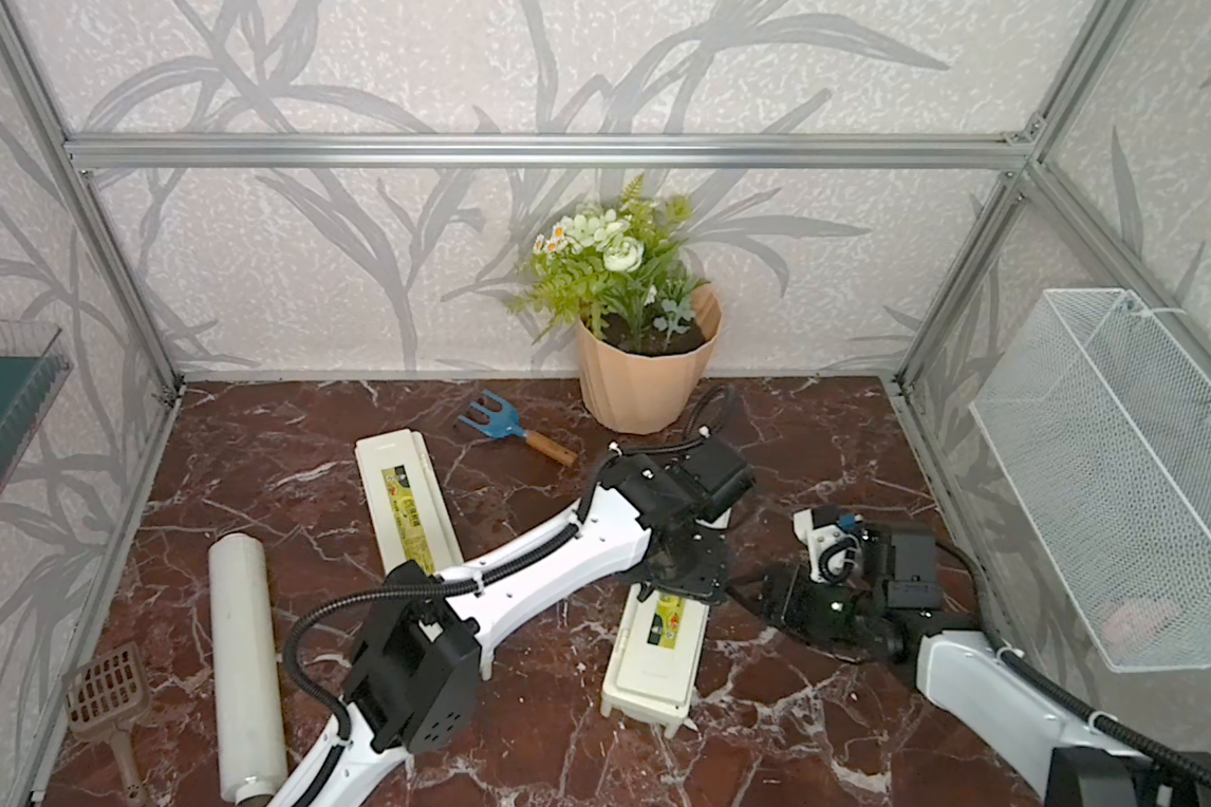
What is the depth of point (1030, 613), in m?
1.005
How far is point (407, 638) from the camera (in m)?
0.605
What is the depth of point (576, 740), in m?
0.871
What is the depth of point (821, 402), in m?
1.199
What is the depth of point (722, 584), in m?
0.803
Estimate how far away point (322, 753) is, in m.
0.614
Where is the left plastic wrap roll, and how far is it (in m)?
(246, 663), 0.883 m
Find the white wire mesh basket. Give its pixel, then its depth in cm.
(1131, 533), 87.0 cm
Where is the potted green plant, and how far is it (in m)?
(648, 343), 1.111 m
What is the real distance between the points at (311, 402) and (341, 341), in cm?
10.8
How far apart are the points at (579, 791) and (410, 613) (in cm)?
36.6
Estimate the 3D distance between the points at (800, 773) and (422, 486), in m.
0.546
